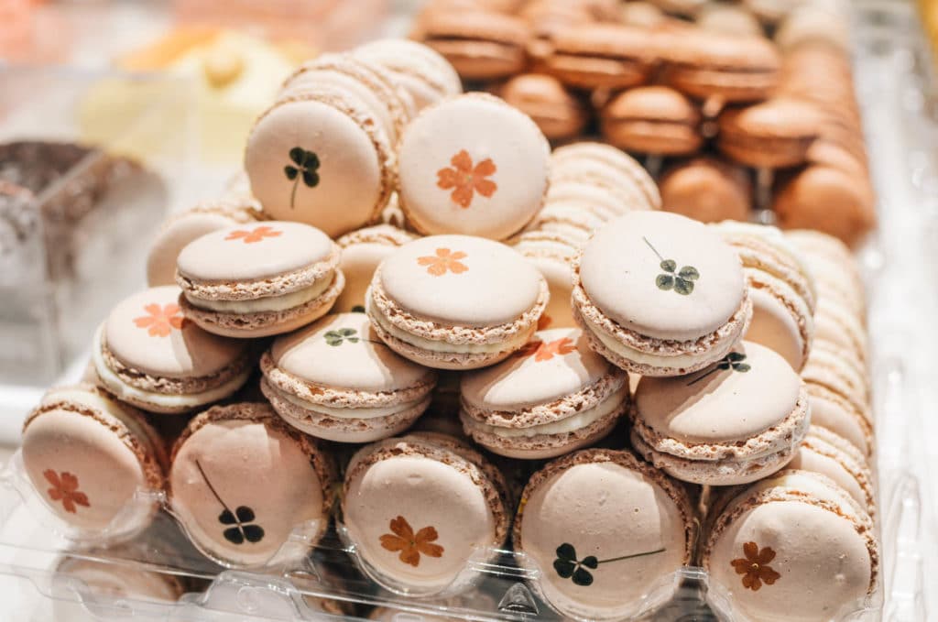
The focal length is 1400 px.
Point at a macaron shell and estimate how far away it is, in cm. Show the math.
Position in the image: (472, 169)
Endpoints: (400, 179), (549, 158)
Apparent size = sqrt((549 - 400)^2 + (179 - 158)^2) = 150 px
Real size: about 4.3 cm
Depth = focal length * real size / apparent size = 1400 * 4.3 / 150 = 40.1 cm
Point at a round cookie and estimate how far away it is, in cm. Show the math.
Position in the image: (724, 419)
Endpoints: (631, 437), (808, 399)
Apparent size = sqrt((808 - 631)^2 + (437 - 399)^2) = 181 px
Real size: about 4.5 cm
Depth = focal length * real size / apparent size = 1400 * 4.5 / 181 = 34.8 cm
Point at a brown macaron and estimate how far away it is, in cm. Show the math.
Position in the image: (653, 122)
Endpoints: (602, 115), (699, 127)
Apparent size = sqrt((699 - 602)^2 + (127 - 115)^2) = 98 px
Real size: about 4.1 cm
Depth = focal length * real size / apparent size = 1400 * 4.1 / 98 = 58.6 cm
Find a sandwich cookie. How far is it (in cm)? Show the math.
Position in the image: (659, 294)
Endpoints: (575, 264), (747, 323)
Apparent size = sqrt((747 - 575)^2 + (323 - 264)^2) = 182 px
Real size: about 4.5 cm
Depth = focal length * real size / apparent size = 1400 * 4.5 / 182 = 34.6 cm
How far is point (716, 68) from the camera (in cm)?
58.5
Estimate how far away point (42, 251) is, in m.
0.595
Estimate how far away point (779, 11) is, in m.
0.774
